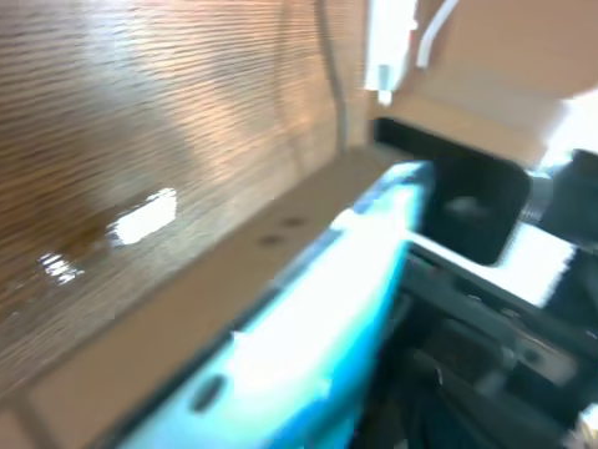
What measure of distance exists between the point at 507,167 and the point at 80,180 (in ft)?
0.42

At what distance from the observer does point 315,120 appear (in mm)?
311

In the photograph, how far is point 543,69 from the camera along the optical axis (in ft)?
2.32

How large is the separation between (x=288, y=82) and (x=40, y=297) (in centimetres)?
18.5

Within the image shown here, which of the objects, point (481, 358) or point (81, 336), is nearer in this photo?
point (481, 358)

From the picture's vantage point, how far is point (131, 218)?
0.16m

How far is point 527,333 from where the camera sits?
129mm

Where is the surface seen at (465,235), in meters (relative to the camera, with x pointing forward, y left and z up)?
(0.112, -0.045, -0.003)

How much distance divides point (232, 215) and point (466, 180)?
158mm

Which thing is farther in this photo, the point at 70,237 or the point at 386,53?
the point at 386,53

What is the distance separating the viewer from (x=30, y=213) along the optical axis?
122 millimetres

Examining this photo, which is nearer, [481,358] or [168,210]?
[481,358]

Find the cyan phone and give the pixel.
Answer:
(310, 311)

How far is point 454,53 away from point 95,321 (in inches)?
30.96

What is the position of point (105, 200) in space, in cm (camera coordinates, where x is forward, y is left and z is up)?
(14.8, 7.3, 0.9)

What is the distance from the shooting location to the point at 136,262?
17.2cm

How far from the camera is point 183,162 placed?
0.599 feet

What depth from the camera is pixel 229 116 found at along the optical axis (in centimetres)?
20.5
